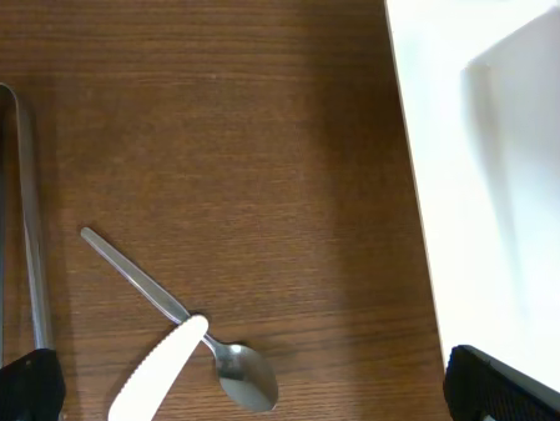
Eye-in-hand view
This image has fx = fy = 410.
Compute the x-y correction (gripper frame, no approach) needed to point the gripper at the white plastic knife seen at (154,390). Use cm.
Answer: left by 5.5cm and down by 10.3cm
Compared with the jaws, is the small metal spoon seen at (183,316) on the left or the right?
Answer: left
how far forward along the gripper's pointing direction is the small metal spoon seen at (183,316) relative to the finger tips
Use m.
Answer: roughly 0.109m
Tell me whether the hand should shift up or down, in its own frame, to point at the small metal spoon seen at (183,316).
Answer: down
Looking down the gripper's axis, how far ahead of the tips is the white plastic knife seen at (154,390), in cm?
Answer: roughly 8.6cm
